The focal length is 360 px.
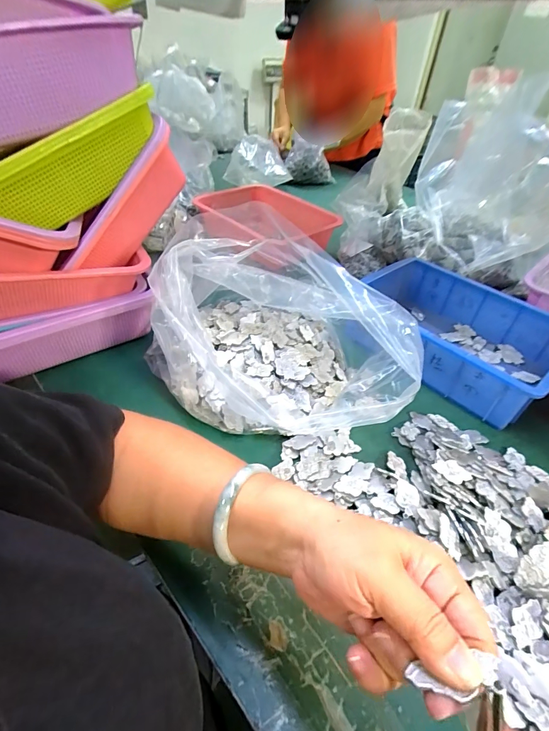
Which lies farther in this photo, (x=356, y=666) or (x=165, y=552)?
(x=165, y=552)

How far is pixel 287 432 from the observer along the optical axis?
0.433 meters

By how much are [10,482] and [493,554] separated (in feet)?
1.277

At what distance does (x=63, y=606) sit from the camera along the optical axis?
15.7cm

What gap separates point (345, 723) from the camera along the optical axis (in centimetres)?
26.1

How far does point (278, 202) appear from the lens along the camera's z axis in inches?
35.15

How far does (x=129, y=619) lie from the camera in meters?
0.178

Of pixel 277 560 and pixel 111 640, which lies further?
pixel 277 560

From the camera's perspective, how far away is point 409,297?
2.245 ft

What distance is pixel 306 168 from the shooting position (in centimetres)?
112.7

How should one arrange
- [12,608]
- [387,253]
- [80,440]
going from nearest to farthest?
[12,608] → [80,440] → [387,253]

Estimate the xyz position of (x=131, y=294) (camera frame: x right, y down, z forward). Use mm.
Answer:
(-196, -97, 496)

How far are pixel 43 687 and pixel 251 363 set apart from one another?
0.362 meters

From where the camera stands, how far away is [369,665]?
181 millimetres

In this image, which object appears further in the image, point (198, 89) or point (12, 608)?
point (198, 89)

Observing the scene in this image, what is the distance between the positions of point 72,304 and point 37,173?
152 millimetres

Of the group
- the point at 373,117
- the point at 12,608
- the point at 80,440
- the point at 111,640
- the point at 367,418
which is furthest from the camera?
the point at 373,117

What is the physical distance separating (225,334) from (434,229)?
0.474 meters

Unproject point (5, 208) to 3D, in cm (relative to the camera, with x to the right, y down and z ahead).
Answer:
(-28.2, -16.5, 37.8)

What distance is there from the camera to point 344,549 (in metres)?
0.185

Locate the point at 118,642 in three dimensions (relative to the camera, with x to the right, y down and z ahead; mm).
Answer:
(-73, 129, 167)

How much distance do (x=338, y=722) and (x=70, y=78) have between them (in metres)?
0.601

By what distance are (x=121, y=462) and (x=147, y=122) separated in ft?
1.243
